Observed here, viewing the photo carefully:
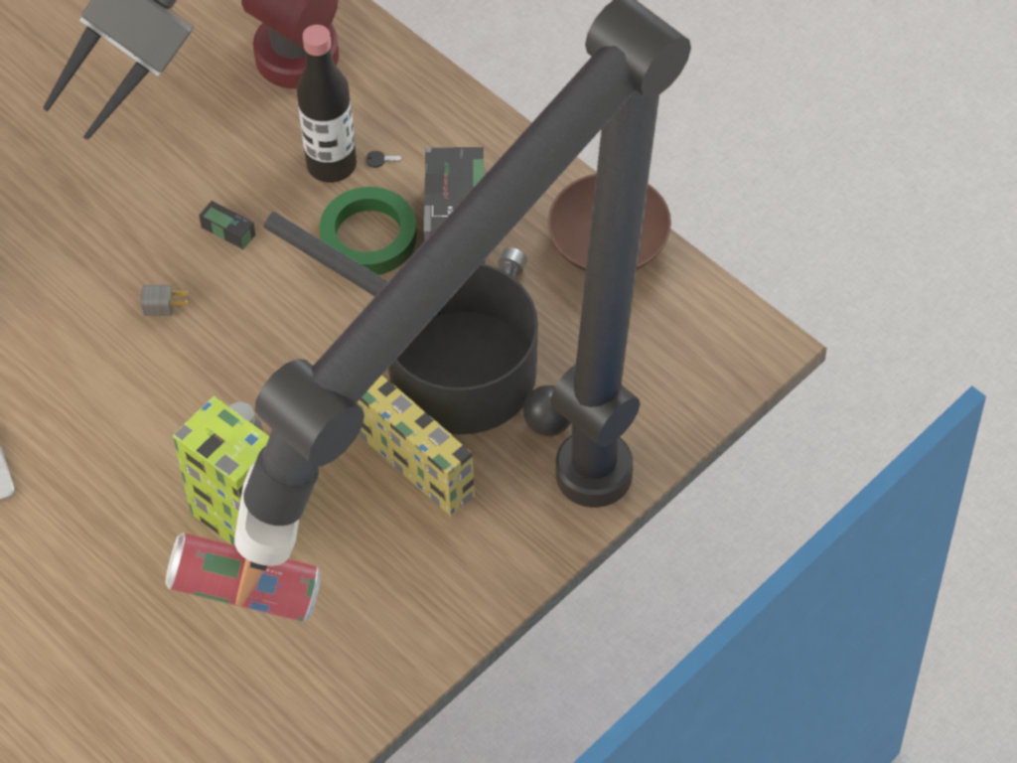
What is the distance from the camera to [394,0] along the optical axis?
14.248ft

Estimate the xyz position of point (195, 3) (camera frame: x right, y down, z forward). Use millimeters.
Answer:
(-386, -466, 3319)

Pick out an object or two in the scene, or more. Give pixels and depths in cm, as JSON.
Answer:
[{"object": "charger", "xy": [160, 300], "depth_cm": 304.2}, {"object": "bottle", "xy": [325, 111], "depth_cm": 305.4}]

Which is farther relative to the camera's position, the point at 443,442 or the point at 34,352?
the point at 34,352

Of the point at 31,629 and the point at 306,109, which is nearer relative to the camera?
the point at 31,629

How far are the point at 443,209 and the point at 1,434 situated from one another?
554 mm

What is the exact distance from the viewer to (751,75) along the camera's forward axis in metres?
4.246

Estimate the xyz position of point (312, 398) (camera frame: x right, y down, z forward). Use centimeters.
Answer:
(-16.5, 1.5, 226.8)

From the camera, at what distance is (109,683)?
9.236 feet

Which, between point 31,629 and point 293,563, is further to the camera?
point 31,629

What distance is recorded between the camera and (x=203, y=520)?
2910mm

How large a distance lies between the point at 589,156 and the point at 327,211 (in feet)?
3.652

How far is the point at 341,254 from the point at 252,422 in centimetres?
22.5

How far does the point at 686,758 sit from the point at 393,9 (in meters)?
1.822

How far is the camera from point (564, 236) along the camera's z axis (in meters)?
3.100

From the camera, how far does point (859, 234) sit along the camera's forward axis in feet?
13.364

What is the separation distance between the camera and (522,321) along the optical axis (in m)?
3.009

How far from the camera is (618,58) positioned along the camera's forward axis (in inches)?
92.69
